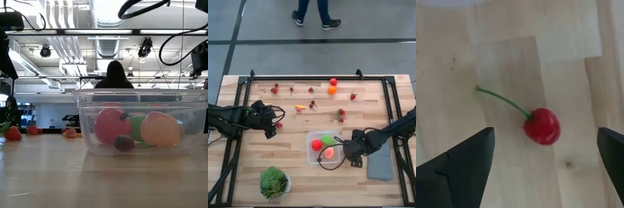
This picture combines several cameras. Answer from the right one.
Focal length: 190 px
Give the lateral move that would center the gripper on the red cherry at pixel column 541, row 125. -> left: 5 mm
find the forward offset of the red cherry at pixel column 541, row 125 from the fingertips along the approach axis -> around 12 mm
